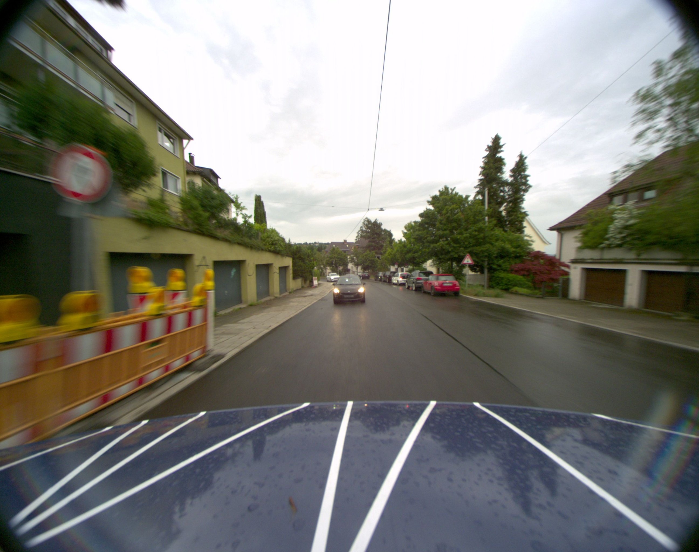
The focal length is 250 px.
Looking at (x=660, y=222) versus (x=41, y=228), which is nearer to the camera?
(x=41, y=228)

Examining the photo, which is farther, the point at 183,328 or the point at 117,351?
the point at 183,328

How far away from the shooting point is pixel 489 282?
2070 centimetres

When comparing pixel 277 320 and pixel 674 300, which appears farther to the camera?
pixel 674 300

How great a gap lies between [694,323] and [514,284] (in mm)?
10084

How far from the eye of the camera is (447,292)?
15125 millimetres

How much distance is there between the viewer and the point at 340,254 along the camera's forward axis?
223 ft

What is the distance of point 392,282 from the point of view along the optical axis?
101ft

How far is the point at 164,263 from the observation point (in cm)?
721

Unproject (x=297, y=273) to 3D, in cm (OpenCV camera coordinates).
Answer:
(-446, -42, 2057)

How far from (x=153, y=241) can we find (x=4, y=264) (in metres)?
2.87

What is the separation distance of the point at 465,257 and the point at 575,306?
7643mm

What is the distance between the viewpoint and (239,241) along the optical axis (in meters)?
11.1

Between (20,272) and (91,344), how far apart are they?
2.70 metres

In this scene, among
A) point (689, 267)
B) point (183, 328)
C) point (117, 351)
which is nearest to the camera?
point (117, 351)

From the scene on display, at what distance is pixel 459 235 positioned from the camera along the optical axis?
1797 cm

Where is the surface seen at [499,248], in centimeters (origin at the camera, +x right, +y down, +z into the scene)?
(1186, -238, 1965)

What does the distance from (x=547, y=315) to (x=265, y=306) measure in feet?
39.8

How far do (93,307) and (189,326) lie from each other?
2.57 m

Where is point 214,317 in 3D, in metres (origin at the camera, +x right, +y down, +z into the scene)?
(-4.98, 1.43, 8.97)

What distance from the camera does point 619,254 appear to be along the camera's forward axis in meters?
12.2

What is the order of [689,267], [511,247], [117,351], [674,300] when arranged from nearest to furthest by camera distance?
1. [117,351]
2. [689,267]
3. [674,300]
4. [511,247]

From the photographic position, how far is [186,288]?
806 cm
